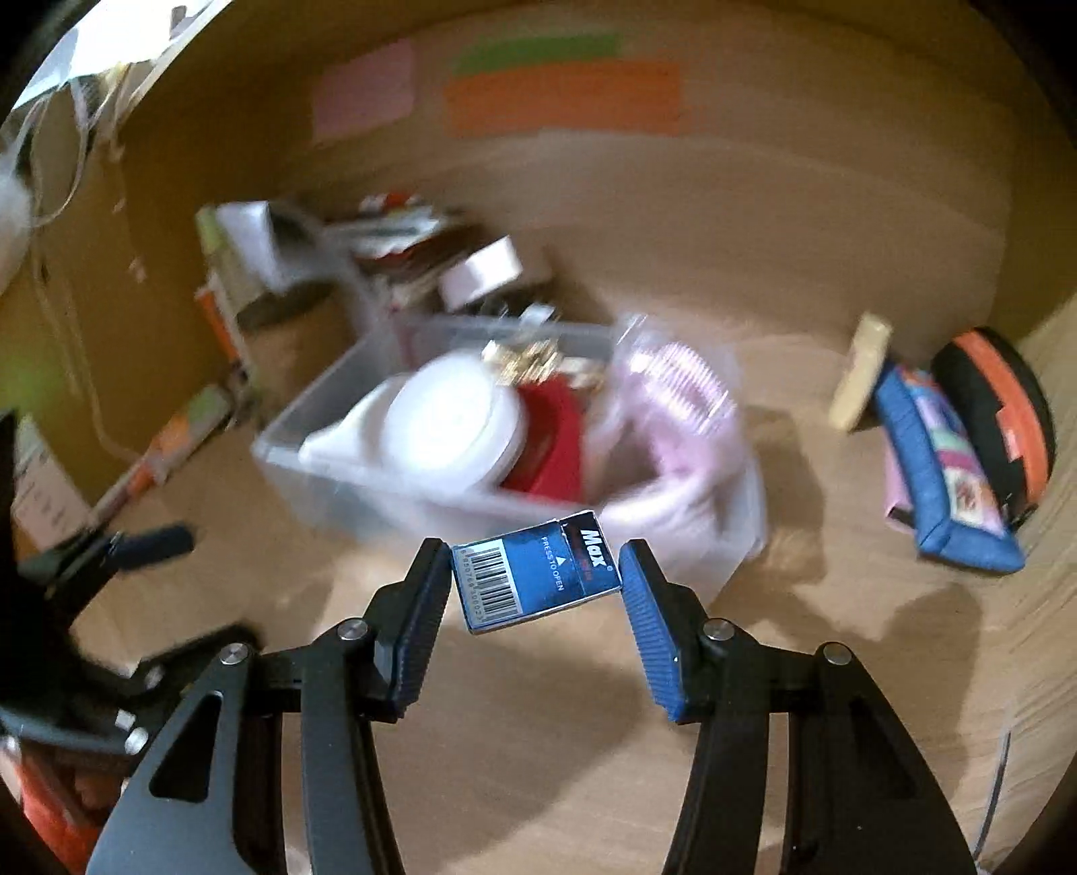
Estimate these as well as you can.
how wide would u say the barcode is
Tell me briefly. Best guess: 0.5 inches.
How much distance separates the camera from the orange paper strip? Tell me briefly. Close to 9.4 inches.
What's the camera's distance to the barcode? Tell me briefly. Looks like 4.2 inches.
